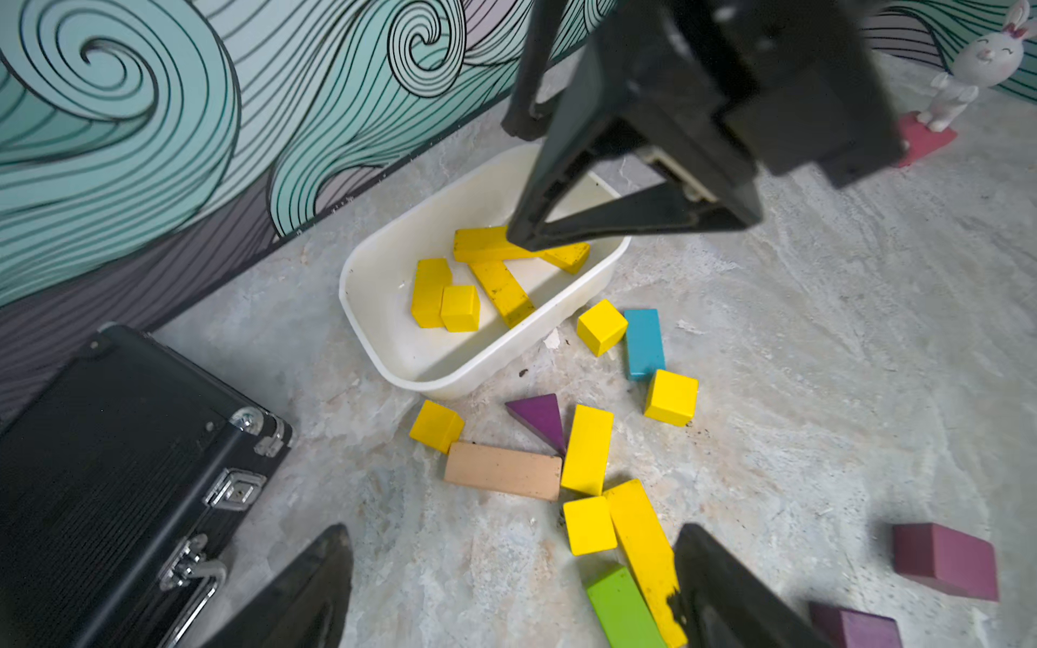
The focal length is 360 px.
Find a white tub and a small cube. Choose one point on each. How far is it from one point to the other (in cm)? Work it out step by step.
White tub: at (437, 363), depth: about 33.9 cm
Small cube: at (599, 325), depth: about 30.6 cm
Offset across the image: about 14.6 cm
Depth offset = 33.9 - 30.6 = 3.3 cm
Total distance = sqrt(offset across the image^2 + depth offset^2) = sqrt(14.6^2 + 3.3^2) = 15.0 cm
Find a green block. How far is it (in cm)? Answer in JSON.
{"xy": [621, 611], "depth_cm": 22.0}
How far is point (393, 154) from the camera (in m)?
0.503
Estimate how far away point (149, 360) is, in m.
0.306
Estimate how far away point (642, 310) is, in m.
0.323
